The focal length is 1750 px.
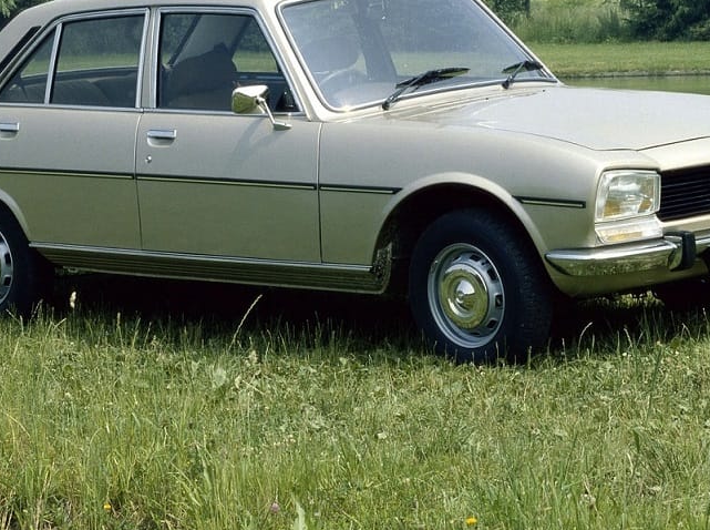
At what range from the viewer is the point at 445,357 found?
8001mm

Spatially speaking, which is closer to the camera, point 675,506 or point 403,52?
point 675,506

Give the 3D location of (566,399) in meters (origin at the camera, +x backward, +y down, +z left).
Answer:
(-7.09, 0.54, -0.85)

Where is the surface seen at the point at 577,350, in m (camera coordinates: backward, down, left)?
(-7.92, 0.39, -1.01)

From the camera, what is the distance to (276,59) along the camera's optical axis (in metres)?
8.53

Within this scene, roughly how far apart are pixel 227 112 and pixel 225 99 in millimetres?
77

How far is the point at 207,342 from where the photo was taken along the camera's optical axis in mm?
8823

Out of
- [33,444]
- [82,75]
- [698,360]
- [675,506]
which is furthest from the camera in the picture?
[82,75]

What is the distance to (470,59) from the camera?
896 centimetres

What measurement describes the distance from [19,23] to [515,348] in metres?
3.61

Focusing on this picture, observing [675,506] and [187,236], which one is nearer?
[675,506]

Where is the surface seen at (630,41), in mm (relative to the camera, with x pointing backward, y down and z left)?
(-64077, -8149, -10069)

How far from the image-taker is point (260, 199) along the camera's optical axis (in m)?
8.38

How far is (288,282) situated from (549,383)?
5.34ft

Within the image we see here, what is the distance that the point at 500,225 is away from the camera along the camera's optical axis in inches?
306

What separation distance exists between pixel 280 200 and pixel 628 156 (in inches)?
67.5

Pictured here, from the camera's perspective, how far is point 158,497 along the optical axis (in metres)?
6.00

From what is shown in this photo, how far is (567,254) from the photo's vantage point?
7.49 m

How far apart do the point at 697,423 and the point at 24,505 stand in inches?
97.7

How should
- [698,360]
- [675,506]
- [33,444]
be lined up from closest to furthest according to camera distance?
[675,506], [33,444], [698,360]

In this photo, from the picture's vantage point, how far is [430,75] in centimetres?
871

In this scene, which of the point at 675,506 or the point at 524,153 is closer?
the point at 675,506

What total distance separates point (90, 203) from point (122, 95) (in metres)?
0.58
